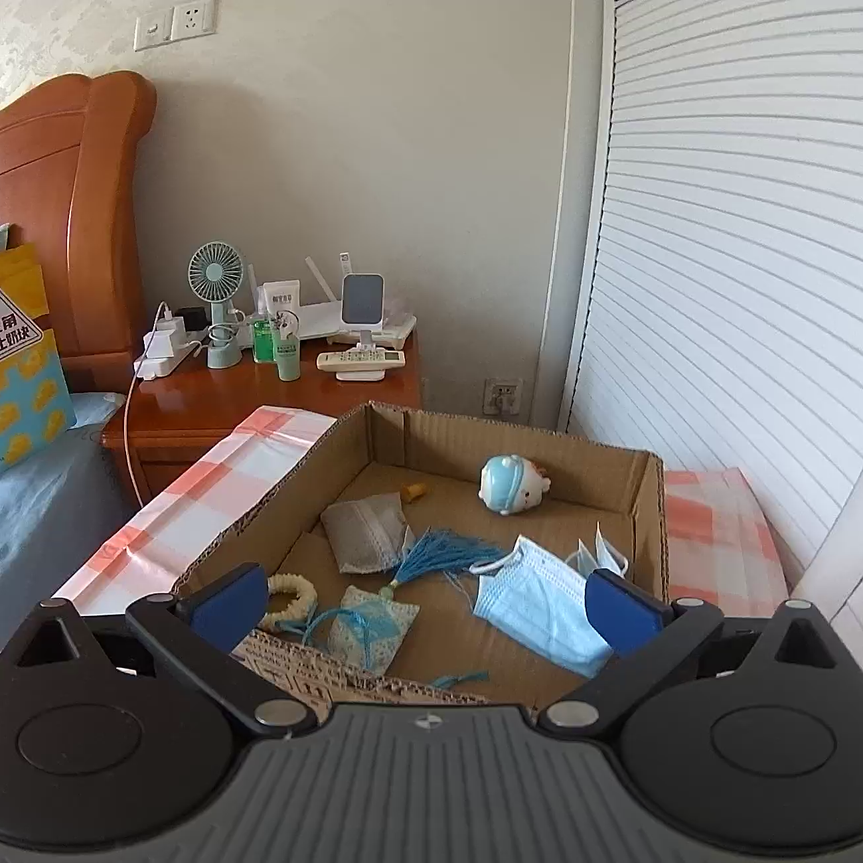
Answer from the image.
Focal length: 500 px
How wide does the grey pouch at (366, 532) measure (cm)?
roughly 5.6 centimeters

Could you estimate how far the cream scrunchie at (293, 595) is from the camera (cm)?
Approximately 31.0 centimeters.

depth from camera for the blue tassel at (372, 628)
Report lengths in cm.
Maybe 27.4 centimeters.

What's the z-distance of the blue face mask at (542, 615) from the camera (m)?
Approximately 0.274 meters.

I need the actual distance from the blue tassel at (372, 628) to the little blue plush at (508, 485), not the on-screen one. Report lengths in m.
0.156 meters

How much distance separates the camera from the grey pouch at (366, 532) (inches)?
13.4 inches from the camera.

